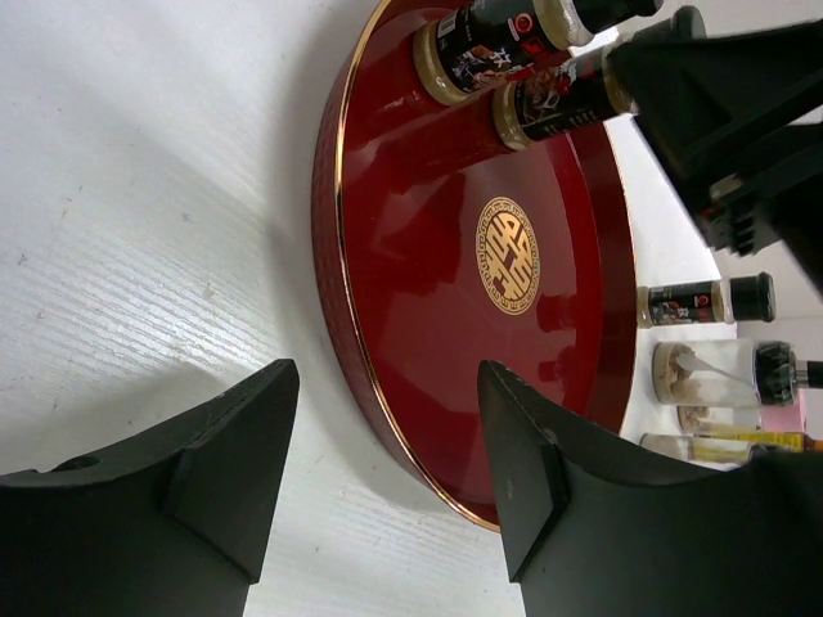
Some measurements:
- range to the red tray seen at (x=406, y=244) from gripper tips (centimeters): 10
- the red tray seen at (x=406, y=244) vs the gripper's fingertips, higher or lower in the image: higher
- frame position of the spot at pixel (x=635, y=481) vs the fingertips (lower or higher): lower
